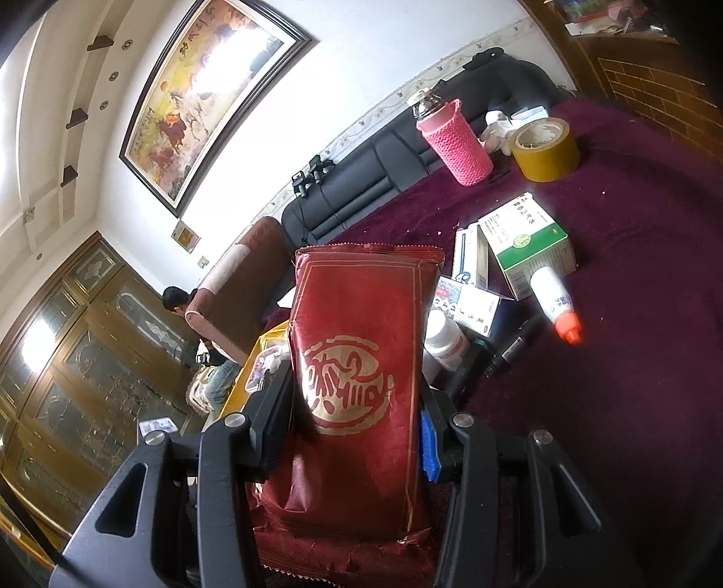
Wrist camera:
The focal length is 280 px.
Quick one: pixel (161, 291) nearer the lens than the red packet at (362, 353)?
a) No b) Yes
a)
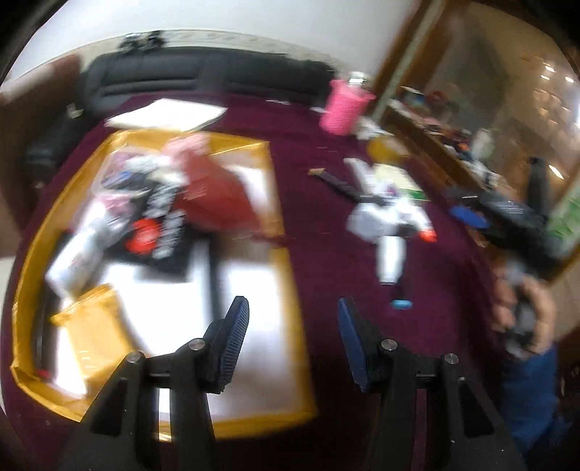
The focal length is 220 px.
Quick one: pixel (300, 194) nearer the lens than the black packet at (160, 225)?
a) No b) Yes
a)
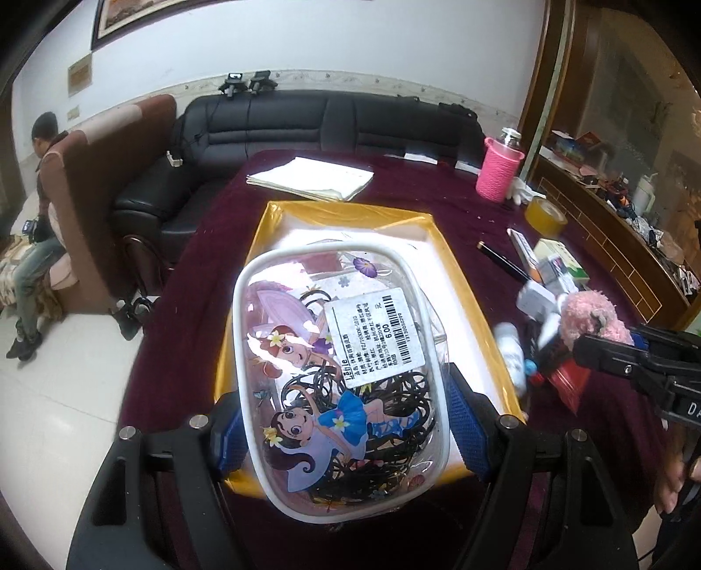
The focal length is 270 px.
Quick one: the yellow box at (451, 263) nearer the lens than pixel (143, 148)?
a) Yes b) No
a)
